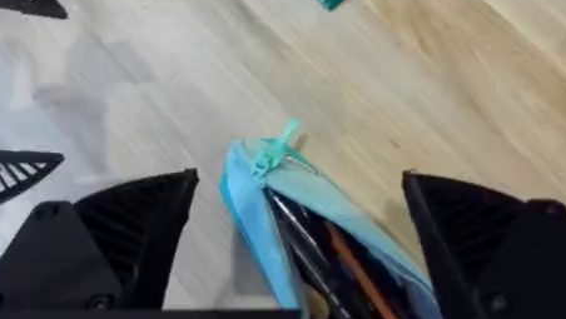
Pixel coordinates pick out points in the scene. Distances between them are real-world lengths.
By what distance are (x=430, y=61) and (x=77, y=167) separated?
1.196 feet

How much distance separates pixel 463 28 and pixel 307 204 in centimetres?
26.1

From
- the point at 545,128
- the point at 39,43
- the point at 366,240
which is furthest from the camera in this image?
the point at 39,43

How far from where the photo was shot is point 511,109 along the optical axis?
435 millimetres

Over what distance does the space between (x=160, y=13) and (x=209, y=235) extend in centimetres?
23.8

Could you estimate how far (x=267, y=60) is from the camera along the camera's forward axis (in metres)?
0.462

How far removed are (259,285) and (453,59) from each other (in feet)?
0.948

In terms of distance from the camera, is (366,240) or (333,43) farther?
(333,43)

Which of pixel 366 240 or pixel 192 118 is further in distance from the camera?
pixel 192 118

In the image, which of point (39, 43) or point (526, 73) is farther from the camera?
point (39, 43)

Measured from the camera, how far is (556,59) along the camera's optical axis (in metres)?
0.440

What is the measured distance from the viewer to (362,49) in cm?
45.6

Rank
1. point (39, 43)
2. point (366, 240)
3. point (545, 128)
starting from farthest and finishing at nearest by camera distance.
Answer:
point (39, 43) → point (545, 128) → point (366, 240)

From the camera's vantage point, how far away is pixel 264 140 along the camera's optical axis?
1.390ft

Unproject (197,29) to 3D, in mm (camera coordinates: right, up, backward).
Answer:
(-89, 136, -473)

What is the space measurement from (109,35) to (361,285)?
354 mm

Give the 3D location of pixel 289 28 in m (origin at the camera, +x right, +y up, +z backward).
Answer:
(0.007, 0.135, -0.466)

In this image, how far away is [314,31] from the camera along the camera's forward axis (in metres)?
0.463

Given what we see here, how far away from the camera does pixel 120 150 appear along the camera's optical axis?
0.457 m

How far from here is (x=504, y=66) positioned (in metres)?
0.442

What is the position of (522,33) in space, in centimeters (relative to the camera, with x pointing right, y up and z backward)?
(24.0, 12.7, -44.7)

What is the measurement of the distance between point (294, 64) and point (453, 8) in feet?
0.566

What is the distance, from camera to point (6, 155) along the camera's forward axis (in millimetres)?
275
